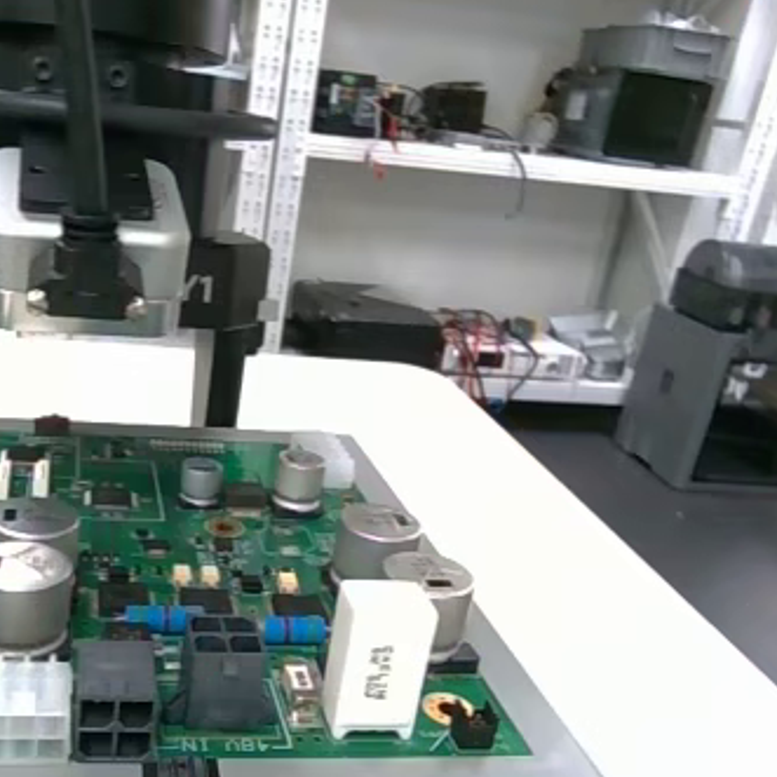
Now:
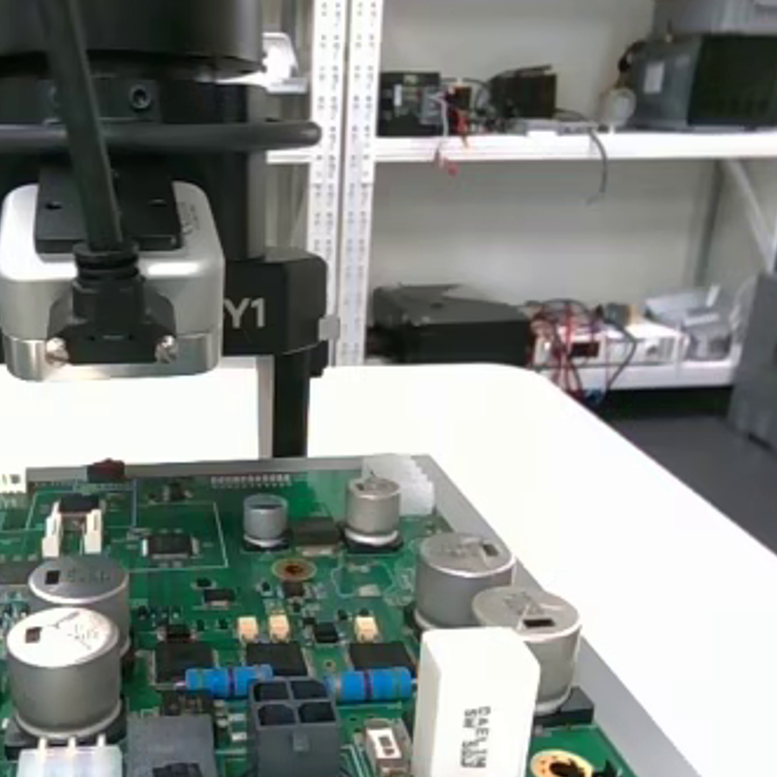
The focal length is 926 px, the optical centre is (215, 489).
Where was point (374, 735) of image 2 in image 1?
[291, 670]
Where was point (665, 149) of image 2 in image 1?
[581, 175]
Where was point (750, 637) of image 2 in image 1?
[615, 632]
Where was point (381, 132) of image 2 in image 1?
[315, 128]
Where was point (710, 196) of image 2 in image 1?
[617, 224]
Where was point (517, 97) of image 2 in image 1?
[448, 109]
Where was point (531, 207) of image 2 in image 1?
[452, 218]
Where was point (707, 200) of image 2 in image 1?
[614, 229]
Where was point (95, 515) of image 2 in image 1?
[42, 464]
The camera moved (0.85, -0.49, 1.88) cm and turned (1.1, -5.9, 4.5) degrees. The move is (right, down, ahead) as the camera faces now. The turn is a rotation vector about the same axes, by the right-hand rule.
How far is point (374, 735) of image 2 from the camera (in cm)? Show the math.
In image 1: (291, 670)
Lens distortion: small
With the camera's turn undone = (291, 670) rotated by (-1.1, 5.9, -4.5) degrees = (404, 681)
Disparity in y = 681 - 735 = -54 px
Pixels from centre = 681 - 489 = 192 px
Depth = (focal length * move down - pixels from centre * move ahead) / disparity = (926 * (-0.49) - 192 * 1.88) / (-54) = (-453.74 - 360.96) / (-54) = -814.7 / (-54) = 15.1 cm
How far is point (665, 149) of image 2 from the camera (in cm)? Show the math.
In image 1: (581, 175)
Lens distortion: small
With the camera's turn undone = (581, 175) rotated by (-1.1, 5.9, -4.5) degrees = (667, 148)
Disparity in x = 667 - 665 = 2 px, too small to triangulate
Depth: about 232.3 cm
